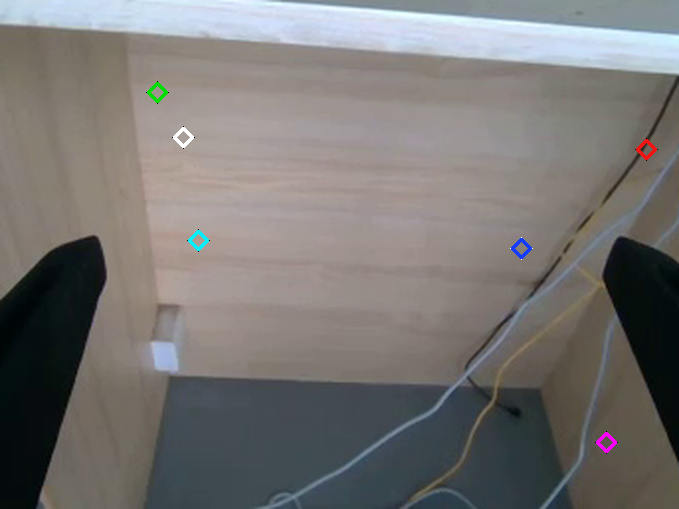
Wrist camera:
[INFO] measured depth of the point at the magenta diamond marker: 1.12 m.
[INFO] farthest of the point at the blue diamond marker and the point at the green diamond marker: The point at the blue diamond marker.
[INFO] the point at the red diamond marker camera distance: 0.96 m.
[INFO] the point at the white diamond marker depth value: 0.92 m.
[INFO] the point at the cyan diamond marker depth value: 1.05 m.
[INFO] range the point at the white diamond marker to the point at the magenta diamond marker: 0.82 m.
